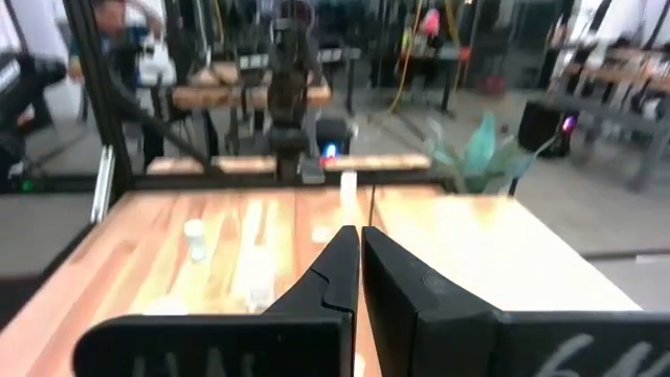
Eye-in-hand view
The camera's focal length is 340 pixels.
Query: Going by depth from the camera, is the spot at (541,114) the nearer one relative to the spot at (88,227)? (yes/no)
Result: No.
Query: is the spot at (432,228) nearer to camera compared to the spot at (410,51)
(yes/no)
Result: Yes.
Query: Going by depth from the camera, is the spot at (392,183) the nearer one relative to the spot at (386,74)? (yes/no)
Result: Yes.
